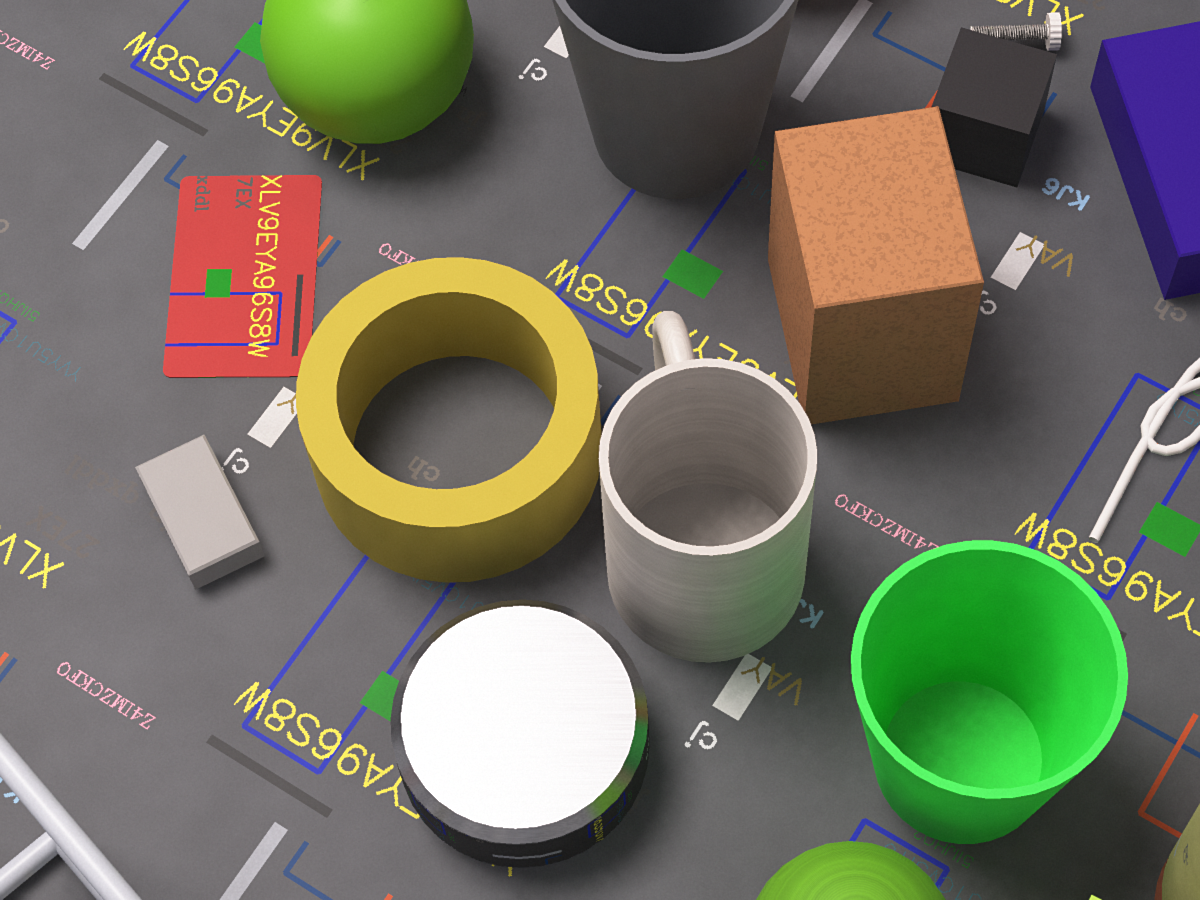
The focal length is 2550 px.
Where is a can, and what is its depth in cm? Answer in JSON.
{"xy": [521, 733], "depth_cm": 83.3}
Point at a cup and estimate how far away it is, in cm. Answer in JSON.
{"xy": [984, 686], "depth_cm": 86.8}
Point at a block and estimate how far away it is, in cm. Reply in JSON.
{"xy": [993, 104], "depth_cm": 93.0}
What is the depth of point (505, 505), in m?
0.85
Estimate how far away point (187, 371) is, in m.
0.93
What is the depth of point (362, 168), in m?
0.97
